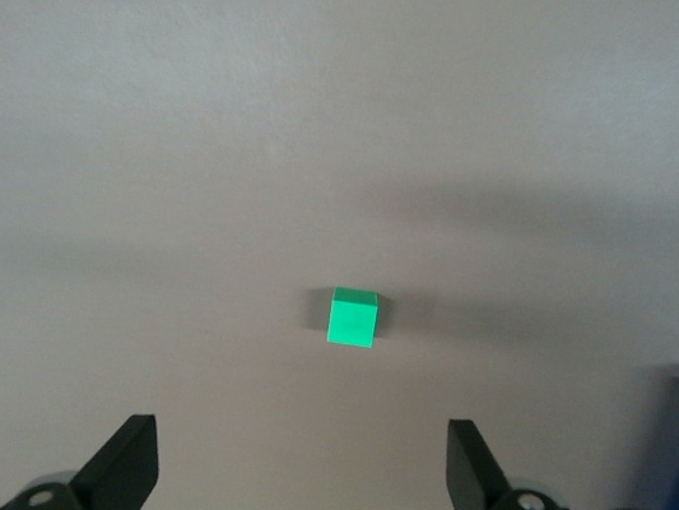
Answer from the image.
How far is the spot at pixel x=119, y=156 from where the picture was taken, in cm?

roughly 39 centimeters

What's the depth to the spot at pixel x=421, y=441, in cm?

roughly 44 centimeters

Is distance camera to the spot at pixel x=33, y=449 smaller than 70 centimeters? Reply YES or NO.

YES

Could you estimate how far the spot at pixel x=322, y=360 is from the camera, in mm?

roughly 424 millimeters

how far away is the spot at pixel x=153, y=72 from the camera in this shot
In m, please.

roughly 0.37 meters

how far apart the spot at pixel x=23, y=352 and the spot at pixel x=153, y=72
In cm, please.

roughly 28 centimeters

